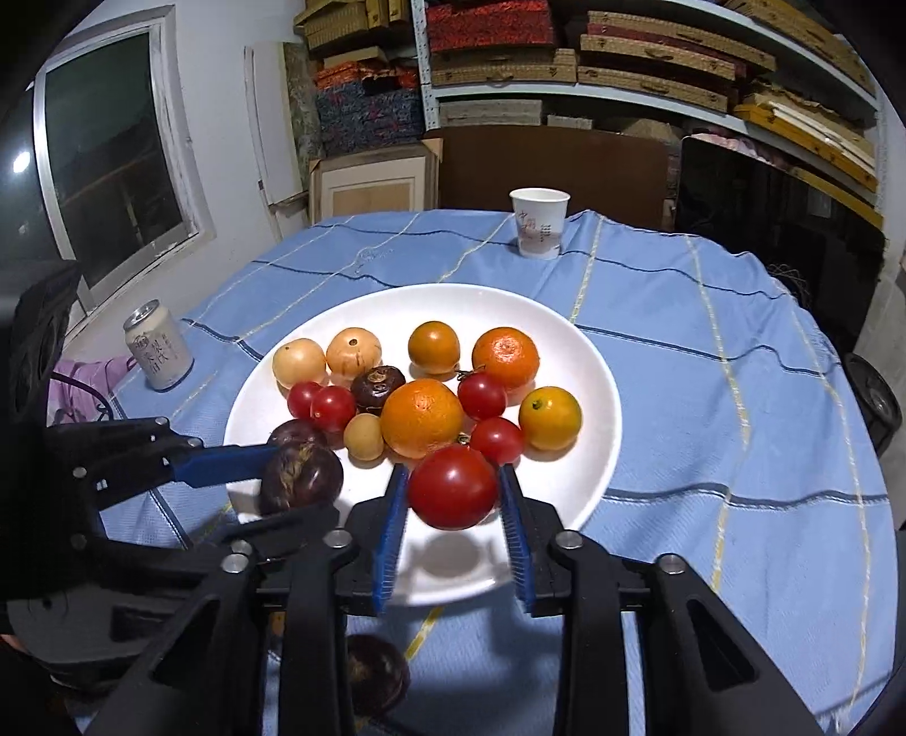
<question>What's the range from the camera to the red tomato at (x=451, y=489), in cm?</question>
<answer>10.8</answer>
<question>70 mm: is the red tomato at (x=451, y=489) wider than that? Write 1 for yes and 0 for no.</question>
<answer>0</answer>
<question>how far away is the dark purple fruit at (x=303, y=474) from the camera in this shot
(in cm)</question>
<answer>13.6</answer>
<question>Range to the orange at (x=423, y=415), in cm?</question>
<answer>18.2</answer>
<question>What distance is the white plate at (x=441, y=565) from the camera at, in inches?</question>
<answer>6.0</answer>
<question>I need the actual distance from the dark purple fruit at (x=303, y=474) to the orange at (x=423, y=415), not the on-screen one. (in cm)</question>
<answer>7.0</answer>
